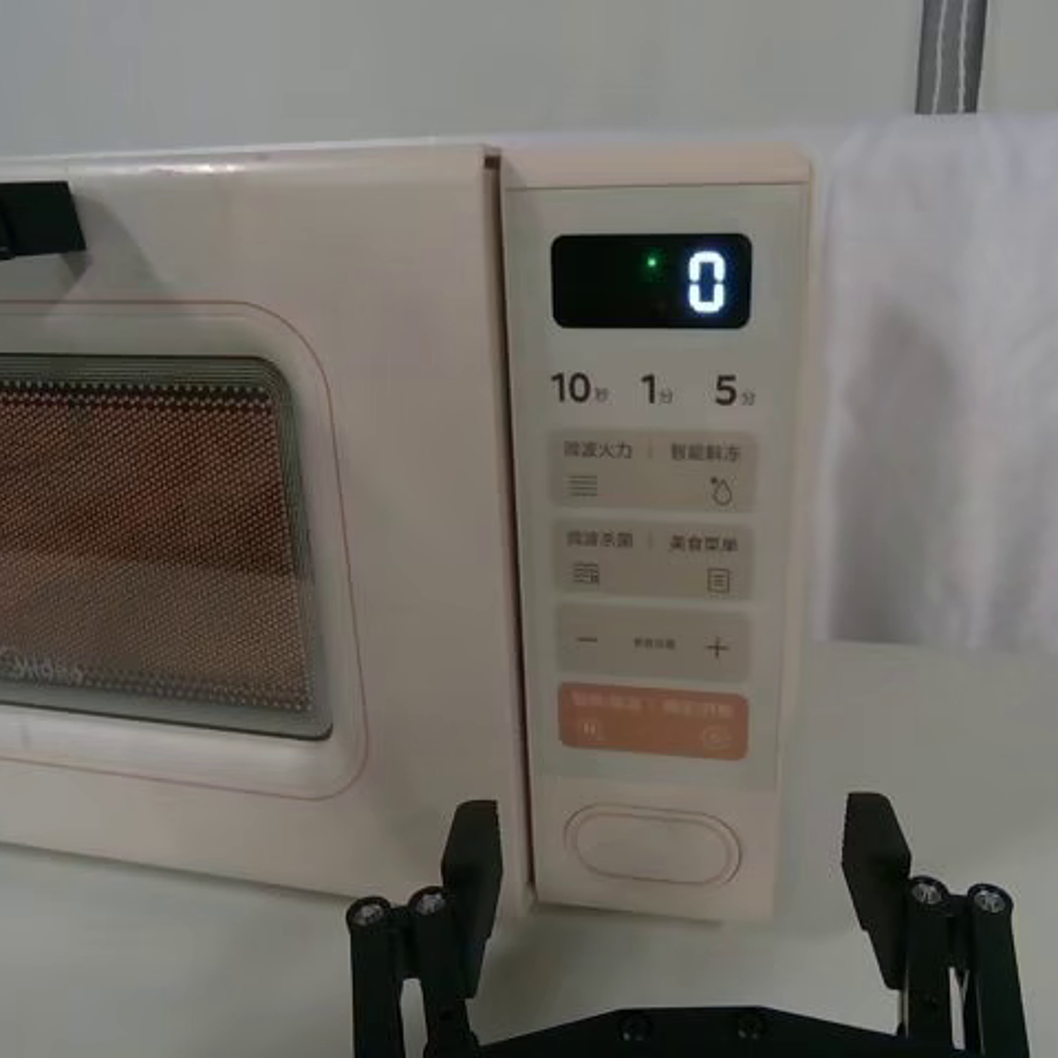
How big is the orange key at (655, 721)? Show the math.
True size ≈ 5.9 cm
Endpoints: (558, 714), (747, 728)
Size in the image = √((747 - 558)² + (728 - 714)²) = 190 px
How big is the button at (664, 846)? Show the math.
True size ≈ 5.8 cm
Endpoints: (564, 837), (740, 853)
Size in the image = √((740 - 564)² + (853 - 837)²) = 177 px
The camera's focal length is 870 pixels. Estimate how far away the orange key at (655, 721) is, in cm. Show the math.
Distance from the camera = focal length · true size / size in the image = 870 · 5.9 / 190 = 27.0 cm
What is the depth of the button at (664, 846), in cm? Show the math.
Distance from the camera = focal length · true size / size in the image = 870 · 5.8 / 177 = 28.5 cm
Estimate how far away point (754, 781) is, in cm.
26.9
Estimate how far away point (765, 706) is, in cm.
26.0
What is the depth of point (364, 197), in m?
0.232
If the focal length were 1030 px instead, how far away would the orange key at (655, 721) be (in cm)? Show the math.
Distance from the camera = focal length · true size / size in the image = 1030 · 5.9 / 190 = 32.0 cm
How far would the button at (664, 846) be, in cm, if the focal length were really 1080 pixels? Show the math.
Distance from the camera = focal length · true size / size in the image = 1080 · 5.8 / 177 = 35.4 cm
